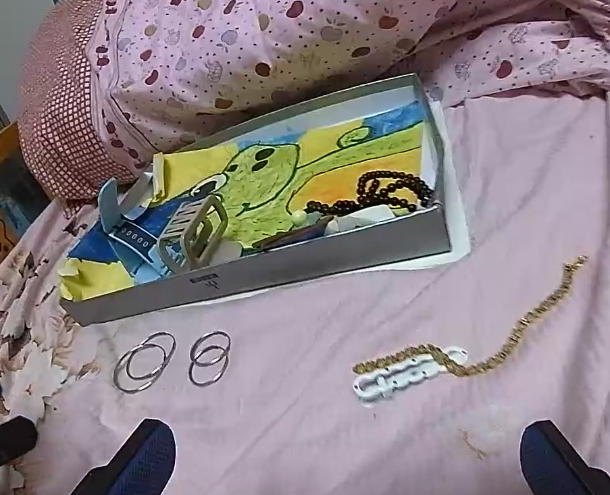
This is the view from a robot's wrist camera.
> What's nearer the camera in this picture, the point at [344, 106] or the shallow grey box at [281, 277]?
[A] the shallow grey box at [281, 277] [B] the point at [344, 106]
[A]
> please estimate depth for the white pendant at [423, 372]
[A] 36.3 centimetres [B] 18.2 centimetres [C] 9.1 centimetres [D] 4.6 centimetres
[B]
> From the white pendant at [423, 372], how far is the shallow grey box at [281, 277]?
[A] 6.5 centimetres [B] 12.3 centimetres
[B]
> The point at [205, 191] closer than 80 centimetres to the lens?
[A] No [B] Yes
[B]
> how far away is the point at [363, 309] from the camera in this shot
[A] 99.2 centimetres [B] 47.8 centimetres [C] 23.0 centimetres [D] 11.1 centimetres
[C]
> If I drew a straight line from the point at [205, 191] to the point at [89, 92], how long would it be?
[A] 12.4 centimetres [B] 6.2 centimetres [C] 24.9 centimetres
[C]
